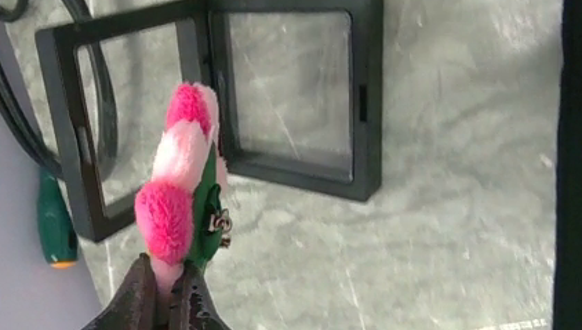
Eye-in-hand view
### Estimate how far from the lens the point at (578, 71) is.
6.6 inches

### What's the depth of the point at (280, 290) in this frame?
10.3 inches

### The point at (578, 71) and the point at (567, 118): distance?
0.5 inches

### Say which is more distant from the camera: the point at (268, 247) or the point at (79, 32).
the point at (268, 247)

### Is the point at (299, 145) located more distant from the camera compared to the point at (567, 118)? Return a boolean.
true

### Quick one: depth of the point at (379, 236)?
8.7 inches

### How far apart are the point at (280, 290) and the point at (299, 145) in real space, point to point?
2.8 inches

